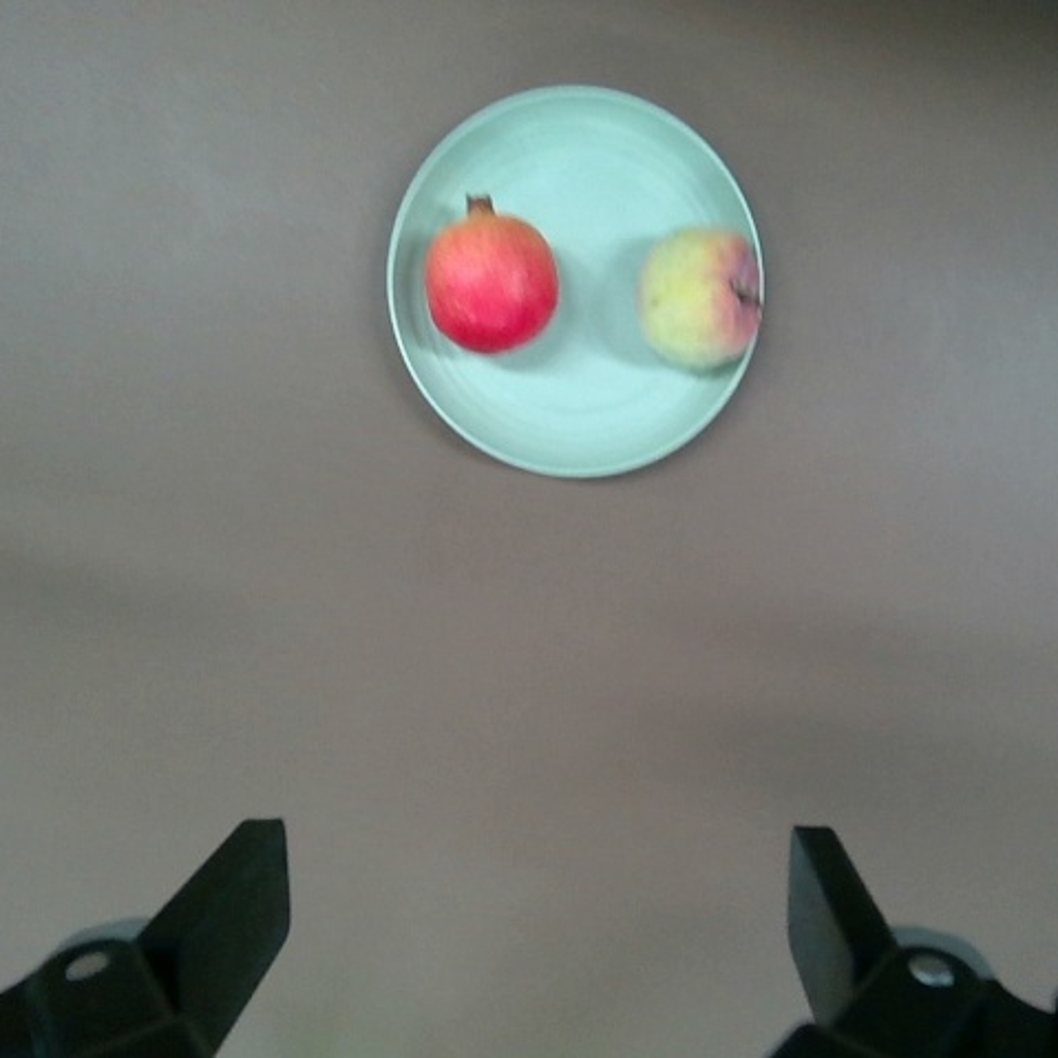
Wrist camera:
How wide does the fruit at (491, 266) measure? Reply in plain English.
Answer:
7.5 centimetres or so.
